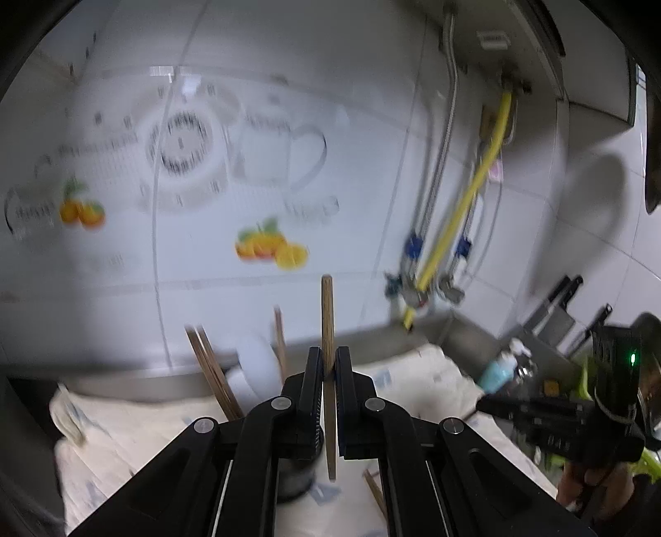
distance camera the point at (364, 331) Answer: Depth: 0.48 metres.
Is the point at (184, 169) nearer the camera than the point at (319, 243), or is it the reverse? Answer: The point at (184, 169), it seems.
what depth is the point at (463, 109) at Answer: Maybe 0.38 metres.
